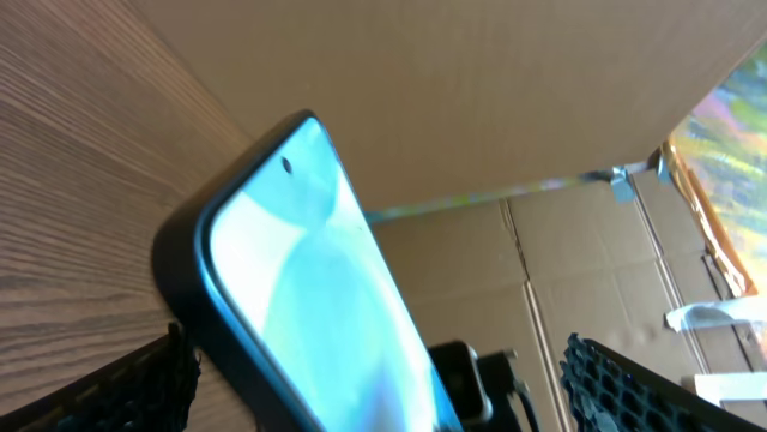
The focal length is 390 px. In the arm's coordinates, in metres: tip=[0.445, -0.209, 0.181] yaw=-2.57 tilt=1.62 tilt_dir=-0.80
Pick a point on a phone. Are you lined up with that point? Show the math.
Phone: pixel (276, 282)
Going straight down, the gripper lands at: (379, 354)
Gap right in the picture: about -0.033 m
Gap up in the picture: about -0.026 m (measured in the arm's xy plane; from this camera angle, the point appears above the landing spot)
Picture right, in the arm's axes = (cos(yaw), sin(yaw)) = (cos(-2.57), sin(-2.57)) = (-0.841, -0.541)
Picture up, in the arm's axes = (-sin(yaw), cos(yaw)) = (0.541, -0.841)
Move = gap right * picture right + gap up * picture up = -0.033 * (-0.841, -0.541) + (-0.026) * (0.541, -0.841) = (0.014, 0.040) m
New position = tip + move = (0.445, -0.209) + (0.014, 0.040) = (0.459, -0.169) m
Length of the move = sqrt(0.014^2 + 0.040^2) = 0.042 m
Lined up (within 0.02 m)? 0.042 >= 0.02, so no
